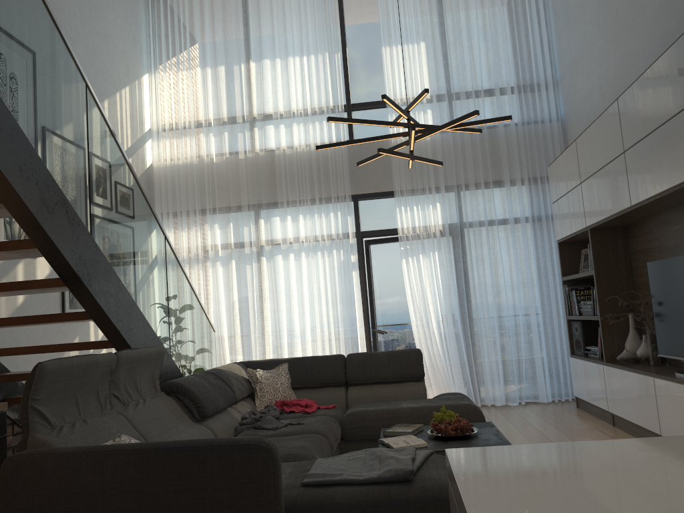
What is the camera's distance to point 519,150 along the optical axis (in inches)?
262

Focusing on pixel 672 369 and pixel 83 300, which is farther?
pixel 672 369

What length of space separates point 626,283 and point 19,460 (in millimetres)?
4634

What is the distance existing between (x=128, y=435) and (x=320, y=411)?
170 centimetres

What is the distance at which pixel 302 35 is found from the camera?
6989 millimetres

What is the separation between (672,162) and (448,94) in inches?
143

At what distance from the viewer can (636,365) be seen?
15.3ft

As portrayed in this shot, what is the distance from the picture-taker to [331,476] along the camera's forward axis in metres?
2.38

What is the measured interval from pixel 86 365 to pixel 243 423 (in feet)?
4.68

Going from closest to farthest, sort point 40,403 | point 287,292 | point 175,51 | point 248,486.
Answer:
point 248,486 < point 40,403 < point 287,292 < point 175,51

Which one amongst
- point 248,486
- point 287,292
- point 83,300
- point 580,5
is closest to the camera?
point 248,486

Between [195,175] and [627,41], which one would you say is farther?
[195,175]

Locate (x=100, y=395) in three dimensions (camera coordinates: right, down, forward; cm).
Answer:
(-118, 68, 289)

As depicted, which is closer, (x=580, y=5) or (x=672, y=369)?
(x=672, y=369)

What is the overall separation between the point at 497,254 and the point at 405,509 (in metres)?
4.67

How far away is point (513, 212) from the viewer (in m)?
6.55

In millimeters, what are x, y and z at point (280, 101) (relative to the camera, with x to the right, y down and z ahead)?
(-726, -1836, 7033)

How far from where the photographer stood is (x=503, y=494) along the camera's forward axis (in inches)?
26.6

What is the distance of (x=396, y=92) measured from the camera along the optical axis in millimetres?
6731

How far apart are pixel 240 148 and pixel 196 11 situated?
6.14 feet

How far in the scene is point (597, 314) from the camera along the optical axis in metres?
5.17

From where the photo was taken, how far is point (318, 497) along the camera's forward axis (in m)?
2.24

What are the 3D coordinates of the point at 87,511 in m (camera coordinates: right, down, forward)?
(-0.92, 0.93, 2.15)
